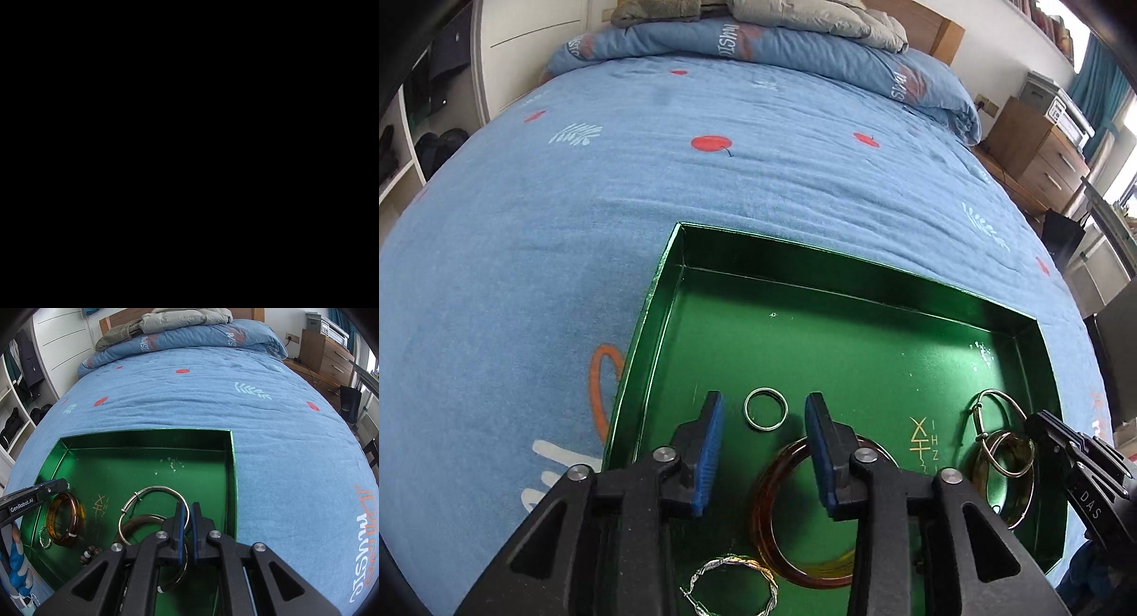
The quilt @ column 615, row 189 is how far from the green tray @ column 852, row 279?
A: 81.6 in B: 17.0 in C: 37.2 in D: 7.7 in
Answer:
D
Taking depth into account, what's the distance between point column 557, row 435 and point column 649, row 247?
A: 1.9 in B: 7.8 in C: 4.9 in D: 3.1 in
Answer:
C
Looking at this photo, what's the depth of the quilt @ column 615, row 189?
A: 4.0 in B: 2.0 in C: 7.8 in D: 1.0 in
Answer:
C
